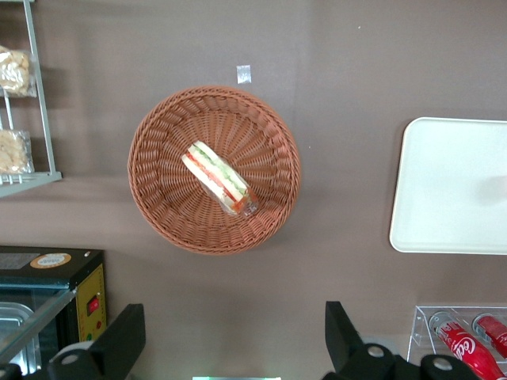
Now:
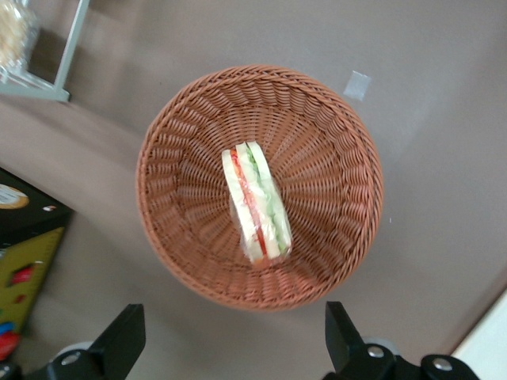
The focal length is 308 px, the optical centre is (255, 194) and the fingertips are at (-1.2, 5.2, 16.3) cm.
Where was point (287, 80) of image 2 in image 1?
[197, 93]
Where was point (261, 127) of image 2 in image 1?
[198, 130]
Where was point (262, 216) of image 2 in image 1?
[222, 180]
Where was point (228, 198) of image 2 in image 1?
[200, 184]
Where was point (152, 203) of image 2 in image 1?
[154, 213]
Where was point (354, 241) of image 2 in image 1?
[290, 170]
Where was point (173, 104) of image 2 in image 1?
[135, 143]
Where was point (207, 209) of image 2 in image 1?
[191, 200]
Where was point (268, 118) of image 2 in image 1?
[199, 122]
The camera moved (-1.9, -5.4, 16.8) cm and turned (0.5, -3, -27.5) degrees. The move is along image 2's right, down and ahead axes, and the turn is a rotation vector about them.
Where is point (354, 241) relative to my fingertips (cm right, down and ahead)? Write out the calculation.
Match in image 1: (290, 170)
Lens distortion: small
Corrected for the turn = (290, 170) rotated by (-0.5, 3, 27.5) degrees = (312, 195)
Parallax in y = 195 - 241 = -46 px
Pixels from centre = 195 - 194 = 1 px
Depth = (focal length * move down - pixels from centre * move ahead) / parallax = (308 * (-5.4) - 1 * 16.8) / (-46) = (-1663.2 - 16.8) / (-46) = -1680 / (-46) = 36.5 cm
Right of the camera = (x - centre x) * depth / focal length = (354 - 255) * 36.5 / 308 = 11.7 cm
Down from the camera = (y - centre y) * depth / focal length = (241 - 194) * 36.5 / 308 = 5.6 cm
From the fingertips = (right, down, depth) - fingertips = (11.7, 5.6, 36.5) - (-1.2, 5.2, 16.3) = (12.9, 0.4, 20.2) cm
Is that point where the fingertips would close? no
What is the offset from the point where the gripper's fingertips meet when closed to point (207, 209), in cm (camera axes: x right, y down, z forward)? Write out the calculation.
Match in image 1: (191, 200)
Lens distortion: small
Corrected for the turn = (191, 200) rotated by (-0.5, 3, 27.5) degrees = (211, 176)
Parallax in y = 176 - 209 = -33 px
Pixels from centre = 176 - 194 = -18 px
Depth = (focal length * move down - pixels from centre * move ahead) / parallax = (308 * (-5.4) - (-18) * 16.8) / (-33) = (-1663.2 - (-302.4)) / (-33) = -1360.8 / (-33) = 41.2 cm
Right of the camera = (x - centre x) * depth / focal length = (207 - 255) * 41.2 / 308 = -6.4 cm
Down from the camera = (y - centre y) * depth / focal length = (209 - 194) * 41.2 / 308 = 2.0 cm
From the fingertips = (right, down, depth) - fingertips = (-6.4, 2.0, 41.2) - (-1.2, 5.2, 16.3) = (-5.2, -3.2, 24.9) cm
Is that point where the fingertips would close? no
